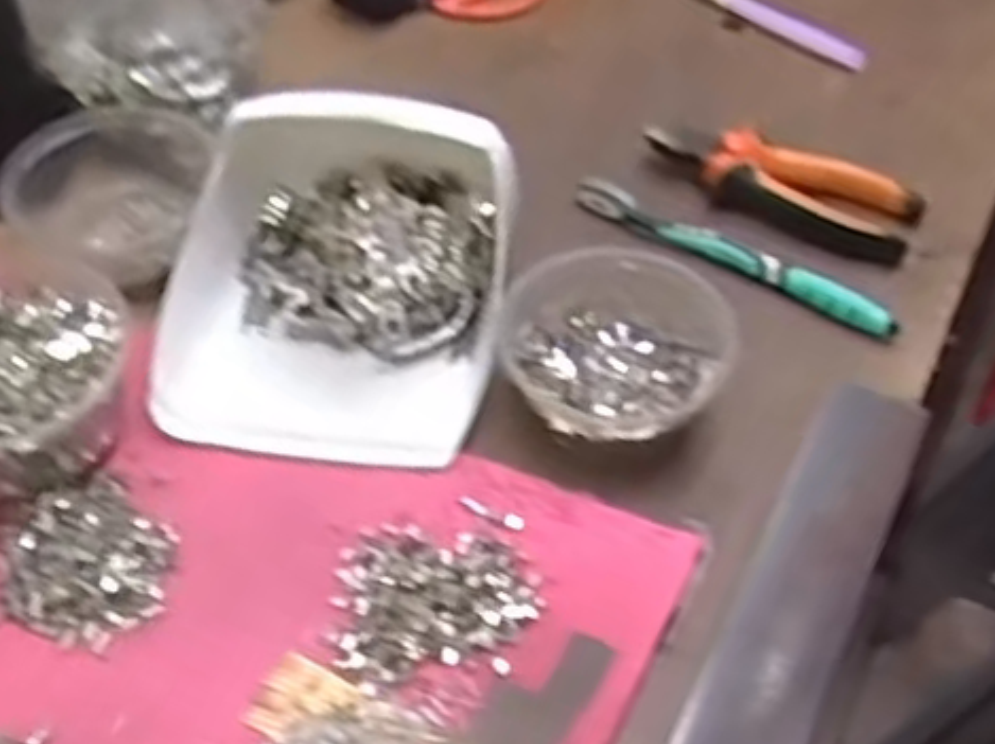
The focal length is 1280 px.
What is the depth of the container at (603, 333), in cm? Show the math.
Edges: (497, 345), (738, 345)
True span across the view ~ 11.2 cm
Apparent span = 738 - 497 = 241 px
Depth = focal length * true span / apparent span = 1280 * 11.2 / 241 = 59.5 cm
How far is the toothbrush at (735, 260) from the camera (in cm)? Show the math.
Edges: (578, 187), (898, 329)
True span across the view ~ 18.5 cm
Apparent span = sqrt((898 - 578)**2 + (329 - 187)**2) = 350 px
Depth = focal length * true span / apparent span = 1280 * 18.5 / 350 = 67.7 cm
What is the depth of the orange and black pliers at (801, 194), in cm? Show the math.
Edges: (643, 132), (903, 230)
True span across the view ~ 15.2 cm
Apparent span = sqrt((903 - 643)**2 + (230 - 132)**2) = 278 px
Depth = focal length * true span / apparent span = 1280 * 15.2 / 278 = 70.0 cm
